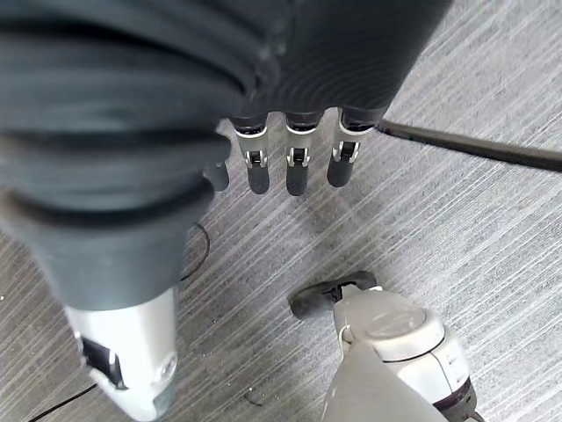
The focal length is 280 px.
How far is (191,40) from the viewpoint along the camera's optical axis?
0.041m

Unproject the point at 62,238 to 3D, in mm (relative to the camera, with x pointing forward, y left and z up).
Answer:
(44, 33, -2)

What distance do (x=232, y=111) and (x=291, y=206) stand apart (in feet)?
1.816

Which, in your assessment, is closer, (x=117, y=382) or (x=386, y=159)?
(x=117, y=382)

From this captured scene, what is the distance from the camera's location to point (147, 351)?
0.209 ft

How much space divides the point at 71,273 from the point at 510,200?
0.707 m

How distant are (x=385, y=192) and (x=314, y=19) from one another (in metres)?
0.573

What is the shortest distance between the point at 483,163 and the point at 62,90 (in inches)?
26.90

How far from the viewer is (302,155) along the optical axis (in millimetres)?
196

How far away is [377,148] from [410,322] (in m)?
0.409

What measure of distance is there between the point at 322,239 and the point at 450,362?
1.241 ft

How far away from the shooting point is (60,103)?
3.6 cm

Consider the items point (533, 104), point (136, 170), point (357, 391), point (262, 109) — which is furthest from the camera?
point (533, 104)

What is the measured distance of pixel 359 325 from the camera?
0.294 metres

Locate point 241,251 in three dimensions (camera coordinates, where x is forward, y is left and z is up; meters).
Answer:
(0.636, 0.060, -0.058)

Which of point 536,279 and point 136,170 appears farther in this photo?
point 536,279

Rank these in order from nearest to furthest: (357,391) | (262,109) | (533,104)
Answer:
(262,109) < (357,391) < (533,104)

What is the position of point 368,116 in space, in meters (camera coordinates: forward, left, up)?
(0.125, -0.045, 0.050)

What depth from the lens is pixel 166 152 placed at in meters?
0.047

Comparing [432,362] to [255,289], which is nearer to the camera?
[432,362]

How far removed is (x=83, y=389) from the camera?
73.3 cm

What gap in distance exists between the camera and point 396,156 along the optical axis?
566 millimetres

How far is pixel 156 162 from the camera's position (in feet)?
0.152
